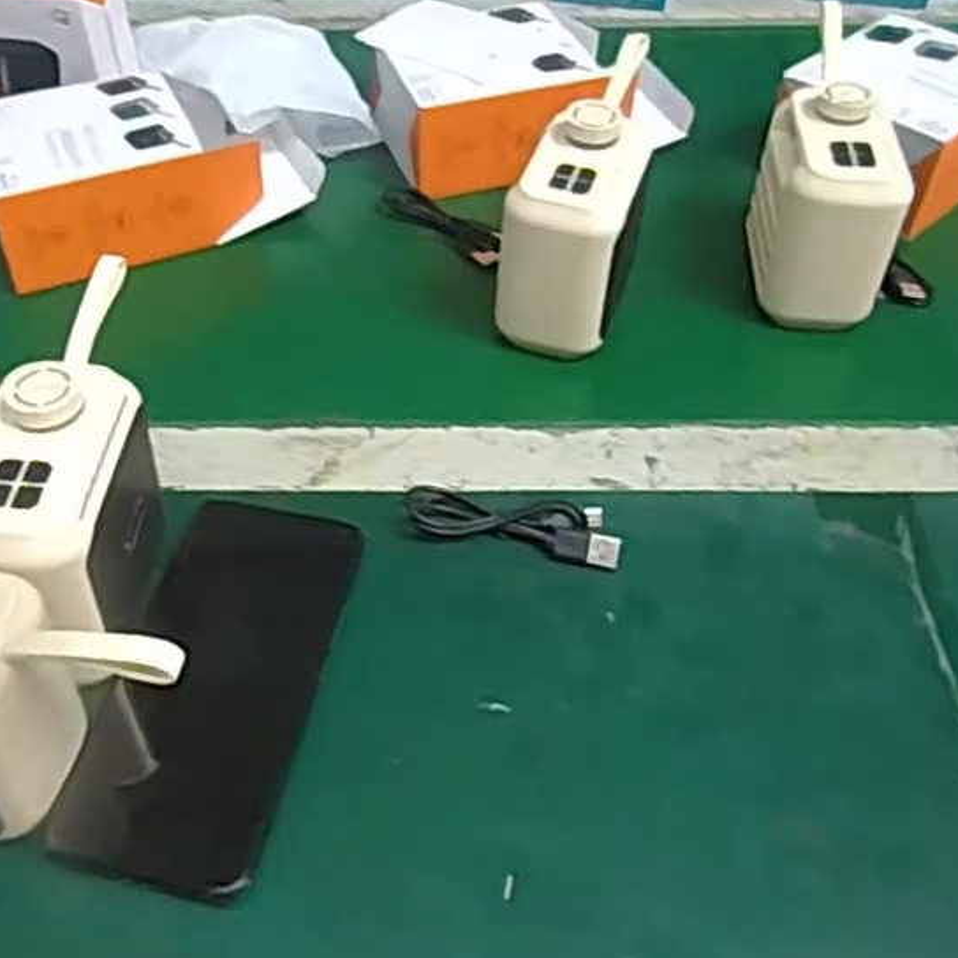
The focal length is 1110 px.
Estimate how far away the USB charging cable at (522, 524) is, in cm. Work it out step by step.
Edges: (404, 503), (622, 544)
Real span ≈ 9.2 cm
Span in the image = √((622 - 404)² + (544 - 503)²) = 222 px
Depth = focal length · real span / span in the image = 1110 · 9.2 / 222 = 46.0 cm
